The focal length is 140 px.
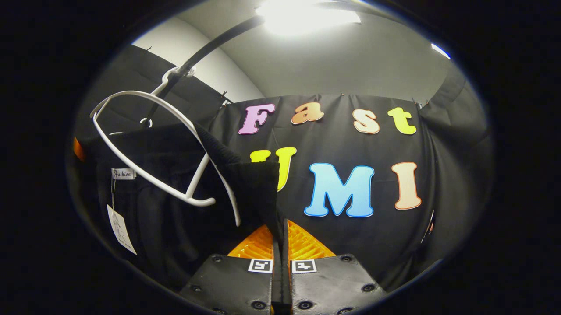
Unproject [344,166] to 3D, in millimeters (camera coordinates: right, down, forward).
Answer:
(331, 38, 690)

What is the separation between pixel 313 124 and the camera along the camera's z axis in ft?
2.884

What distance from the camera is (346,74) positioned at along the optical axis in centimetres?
175.5

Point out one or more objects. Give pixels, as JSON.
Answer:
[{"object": "white hanger", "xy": [198, 176]}, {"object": "black garment", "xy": [250, 188]}]

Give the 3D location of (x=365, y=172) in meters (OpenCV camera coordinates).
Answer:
(0.434, 0.070, 0.631)

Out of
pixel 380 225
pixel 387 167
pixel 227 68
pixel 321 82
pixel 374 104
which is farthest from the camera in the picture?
pixel 321 82

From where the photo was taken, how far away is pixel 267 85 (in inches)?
98.75

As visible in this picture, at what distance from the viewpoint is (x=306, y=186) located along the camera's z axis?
0.714m

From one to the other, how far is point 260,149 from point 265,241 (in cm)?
85.6

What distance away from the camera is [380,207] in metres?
0.532

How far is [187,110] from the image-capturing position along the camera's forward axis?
1063 mm

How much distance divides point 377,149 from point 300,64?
211.2cm

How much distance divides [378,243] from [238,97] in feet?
8.463

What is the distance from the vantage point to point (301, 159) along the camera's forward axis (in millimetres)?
792

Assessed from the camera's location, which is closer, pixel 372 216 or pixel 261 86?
pixel 372 216

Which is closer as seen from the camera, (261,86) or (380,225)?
(380,225)

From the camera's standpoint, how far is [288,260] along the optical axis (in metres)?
0.068

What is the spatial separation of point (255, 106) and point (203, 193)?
3.830 feet
